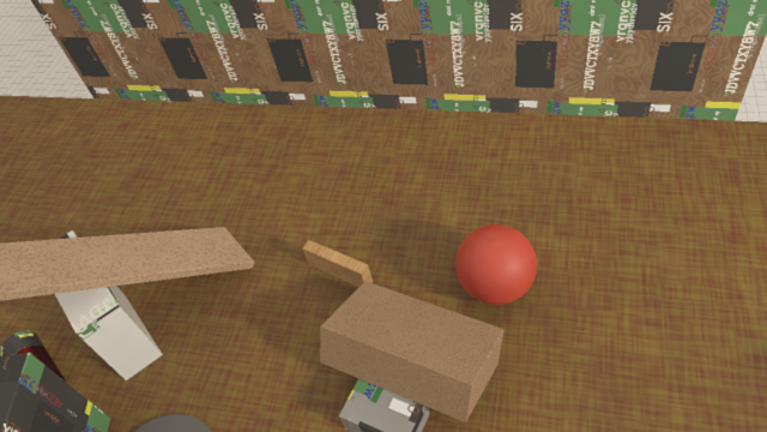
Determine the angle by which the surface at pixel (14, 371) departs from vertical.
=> 89°.
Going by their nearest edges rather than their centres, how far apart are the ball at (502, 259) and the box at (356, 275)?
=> 78 mm.
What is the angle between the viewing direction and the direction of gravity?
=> 39°.
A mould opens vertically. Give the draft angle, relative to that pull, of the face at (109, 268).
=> 51°.
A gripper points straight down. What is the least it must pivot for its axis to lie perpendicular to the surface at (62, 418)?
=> 90°.
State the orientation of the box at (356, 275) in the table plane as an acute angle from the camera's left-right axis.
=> 31°.
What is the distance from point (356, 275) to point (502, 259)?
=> 134 mm.
